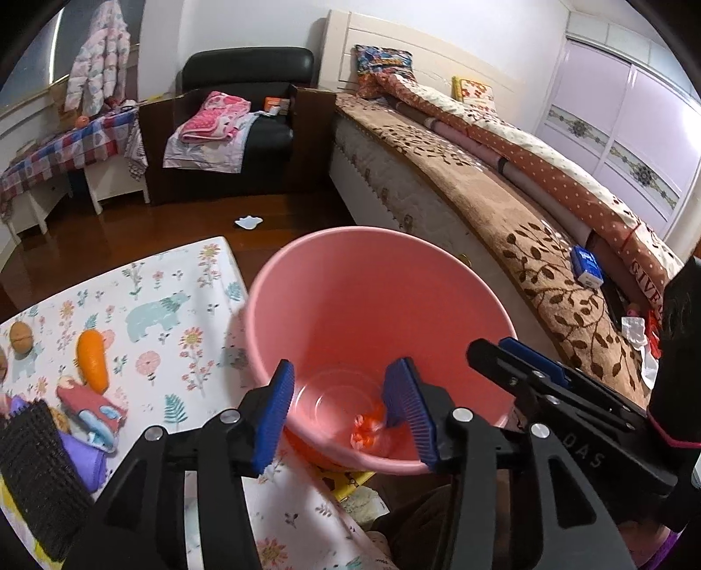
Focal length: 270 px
> In terms of distance to the camera, which is greater: the point at (200, 211) or the pink plastic bin at pixel (342, 281)?
The point at (200, 211) is deeper.
> In terms of distance to the camera, which is greater: the bed at pixel (504, 197) or the white scrap at pixel (249, 222)?
The white scrap is deeper.
> In terms of distance to the camera, which is greater: the point at (162, 194) or the floral-cloth table at pixel (145, 307)?
The point at (162, 194) is deeper.
